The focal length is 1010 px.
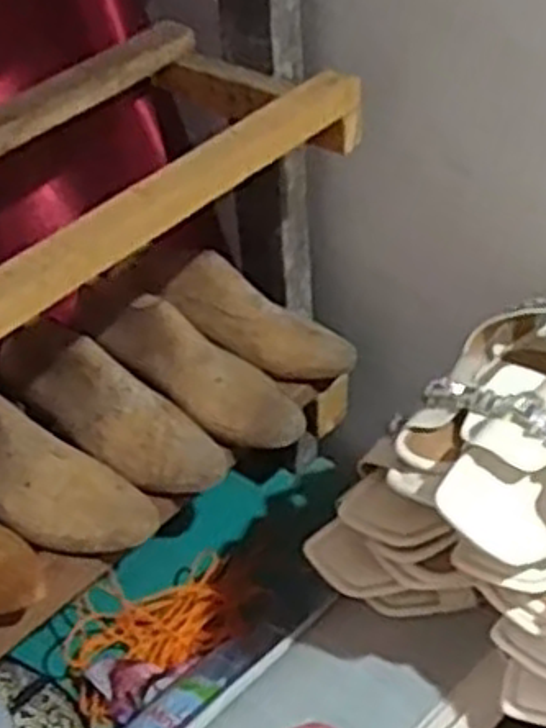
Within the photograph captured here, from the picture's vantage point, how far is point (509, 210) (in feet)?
2.610

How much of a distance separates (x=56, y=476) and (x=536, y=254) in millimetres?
408

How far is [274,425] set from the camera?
32.18 inches

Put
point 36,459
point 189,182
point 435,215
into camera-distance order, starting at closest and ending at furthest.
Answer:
point 189,182
point 36,459
point 435,215

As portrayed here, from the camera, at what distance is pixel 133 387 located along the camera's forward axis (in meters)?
0.796

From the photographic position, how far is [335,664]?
72.2 centimetres

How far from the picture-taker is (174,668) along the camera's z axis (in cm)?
85.9

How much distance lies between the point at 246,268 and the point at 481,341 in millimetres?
260

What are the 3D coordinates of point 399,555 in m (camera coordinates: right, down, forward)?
(0.088, 0.134, 0.690)

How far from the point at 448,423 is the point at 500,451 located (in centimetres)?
7.4

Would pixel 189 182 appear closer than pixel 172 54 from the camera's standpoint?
Yes

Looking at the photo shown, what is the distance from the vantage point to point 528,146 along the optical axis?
2.493 feet

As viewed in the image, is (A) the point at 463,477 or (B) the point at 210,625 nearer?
(A) the point at 463,477

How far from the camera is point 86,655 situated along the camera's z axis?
88.0 cm

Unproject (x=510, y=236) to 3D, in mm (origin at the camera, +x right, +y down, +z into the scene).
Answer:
(188, -98, 805)

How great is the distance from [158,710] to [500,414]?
0.363m

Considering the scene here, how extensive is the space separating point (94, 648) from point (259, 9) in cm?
54.9

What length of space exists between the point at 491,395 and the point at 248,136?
235mm

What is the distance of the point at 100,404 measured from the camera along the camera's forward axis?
80.3cm

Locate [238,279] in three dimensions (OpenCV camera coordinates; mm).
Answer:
(-30, -71, 896)

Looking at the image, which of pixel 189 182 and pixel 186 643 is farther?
pixel 186 643

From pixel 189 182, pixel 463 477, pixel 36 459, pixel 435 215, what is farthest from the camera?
pixel 435 215

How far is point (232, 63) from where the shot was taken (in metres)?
0.838
